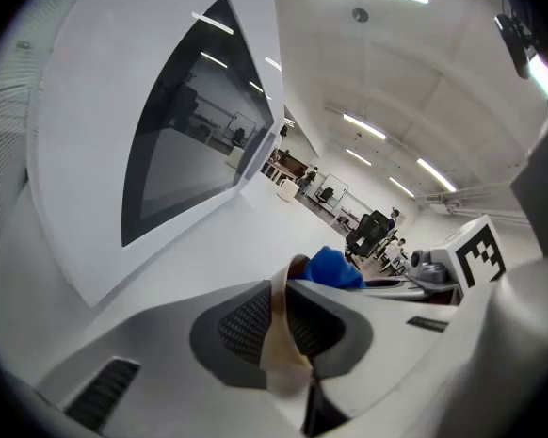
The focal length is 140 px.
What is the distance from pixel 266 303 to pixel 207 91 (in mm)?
156

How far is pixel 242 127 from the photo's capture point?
15.7 centimetres

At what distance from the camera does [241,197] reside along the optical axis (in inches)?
16.40

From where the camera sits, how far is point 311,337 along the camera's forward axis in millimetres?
76

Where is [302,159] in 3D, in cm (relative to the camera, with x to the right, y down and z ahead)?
(112.2, -229.2, 515.8)

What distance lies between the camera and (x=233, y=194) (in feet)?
1.081

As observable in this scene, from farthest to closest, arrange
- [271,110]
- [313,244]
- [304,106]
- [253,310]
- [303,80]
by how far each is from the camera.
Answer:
1. [304,106]
2. [303,80]
3. [313,244]
4. [271,110]
5. [253,310]

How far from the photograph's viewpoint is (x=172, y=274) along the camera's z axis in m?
0.133

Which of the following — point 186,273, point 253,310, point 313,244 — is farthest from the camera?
point 313,244

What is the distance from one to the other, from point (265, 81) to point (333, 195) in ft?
18.184

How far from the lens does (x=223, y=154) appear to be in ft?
0.535

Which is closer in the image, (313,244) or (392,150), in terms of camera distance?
(313,244)

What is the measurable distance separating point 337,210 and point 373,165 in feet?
7.748

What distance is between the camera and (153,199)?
8.8 cm

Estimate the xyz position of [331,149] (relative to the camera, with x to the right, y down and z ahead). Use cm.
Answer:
(227.8, -270.0, 495.0)

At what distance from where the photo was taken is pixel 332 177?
5.049 m

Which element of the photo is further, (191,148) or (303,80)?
(303,80)

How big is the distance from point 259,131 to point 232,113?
0.121 meters

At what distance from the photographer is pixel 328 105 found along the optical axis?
11.318ft

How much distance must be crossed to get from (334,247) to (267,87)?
552 millimetres

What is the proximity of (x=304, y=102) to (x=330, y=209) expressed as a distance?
373.3 centimetres

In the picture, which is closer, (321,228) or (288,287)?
(288,287)

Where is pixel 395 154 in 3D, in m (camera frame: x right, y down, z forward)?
(3.905, -2.005, 3.438)
